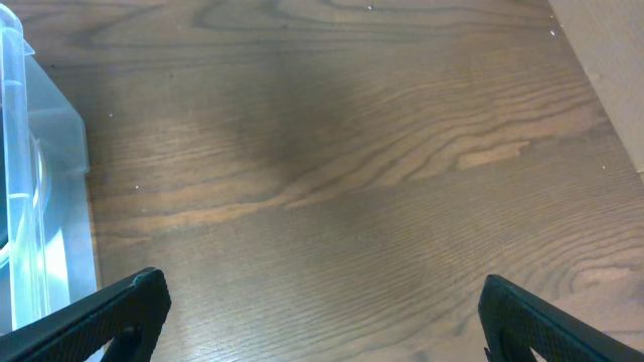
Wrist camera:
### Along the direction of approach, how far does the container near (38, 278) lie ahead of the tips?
0.079 m ahead.

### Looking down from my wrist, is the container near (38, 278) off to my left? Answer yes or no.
Yes.

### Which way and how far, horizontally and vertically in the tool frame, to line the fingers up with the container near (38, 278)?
You'd move 0.169 m to the left and 0.064 m down.

